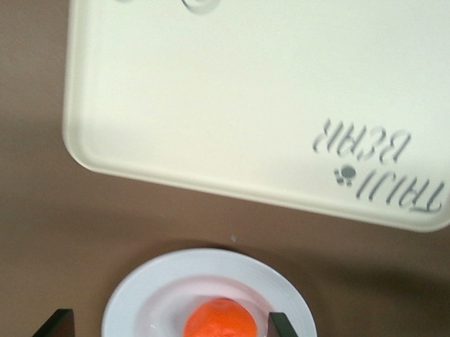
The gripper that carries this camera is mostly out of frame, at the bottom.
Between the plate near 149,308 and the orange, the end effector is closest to the orange.
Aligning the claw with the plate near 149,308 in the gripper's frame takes 1.4 inches to the left and 2.4 inches down.
